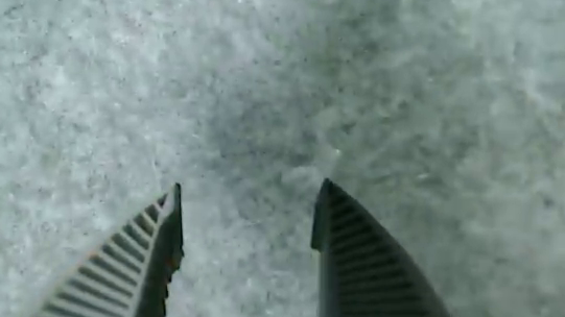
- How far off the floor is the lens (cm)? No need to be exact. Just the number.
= 15
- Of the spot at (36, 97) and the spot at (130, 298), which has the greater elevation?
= spot at (130, 298)
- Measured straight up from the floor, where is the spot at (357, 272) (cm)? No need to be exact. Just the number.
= 6
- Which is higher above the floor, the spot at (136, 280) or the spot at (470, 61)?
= spot at (136, 280)
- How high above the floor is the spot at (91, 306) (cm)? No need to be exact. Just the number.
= 7
